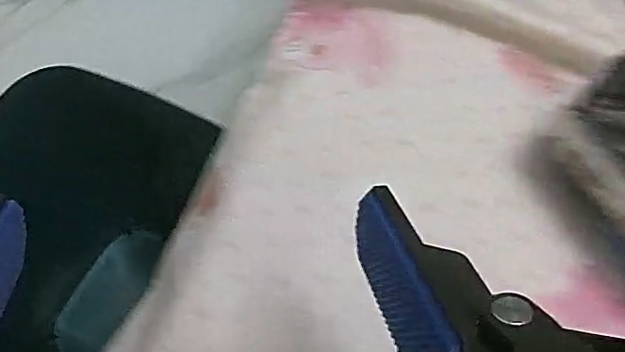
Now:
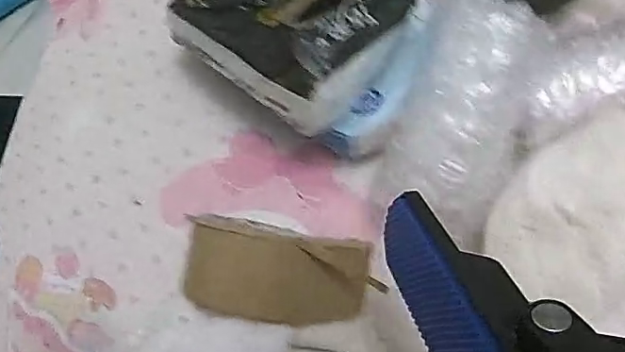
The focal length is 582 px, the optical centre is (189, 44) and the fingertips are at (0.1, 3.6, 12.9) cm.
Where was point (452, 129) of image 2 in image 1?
out of view
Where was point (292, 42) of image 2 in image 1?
out of view
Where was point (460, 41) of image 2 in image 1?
out of view
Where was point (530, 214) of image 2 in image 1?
out of view
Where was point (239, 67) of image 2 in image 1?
out of view
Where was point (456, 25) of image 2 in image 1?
out of view
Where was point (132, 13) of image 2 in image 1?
[448, 80]
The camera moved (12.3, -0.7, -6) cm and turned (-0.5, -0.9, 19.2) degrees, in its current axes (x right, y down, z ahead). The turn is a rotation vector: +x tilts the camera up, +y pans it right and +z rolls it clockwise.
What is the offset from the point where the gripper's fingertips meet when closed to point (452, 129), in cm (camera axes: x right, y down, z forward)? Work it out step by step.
Match in image 1: out of view, so can't triangulate
Depth: about 14.0 cm
Right of the camera: about 6.9 cm
Down from the camera: about 2.2 cm
From the fingertips = (right, down, depth) - fingertips = (6.9, 2.2, 14.0) - (0.1, 3.6, 12.9) = (6.8, -1.4, 1.1) cm
Is that point where the fingertips would close? no
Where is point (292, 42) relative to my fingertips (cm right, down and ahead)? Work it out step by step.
Match in image 1: out of view, so can't triangulate
Depth: about 17.1 cm
Right of the camera = (x - centre x) * depth / focal length = (292 - 189) * 17.1 / 582 = 3.0 cm
Down from the camera = (y - centre y) * depth / focal length = (42 - 44) * 17.1 / 582 = -0.1 cm
From the fingertips = (right, down, depth) - fingertips = (3.0, -0.1, 17.1) - (0.1, 3.6, 12.9) = (2.9, -3.7, 4.2) cm
Is that point where the fingertips would close? no
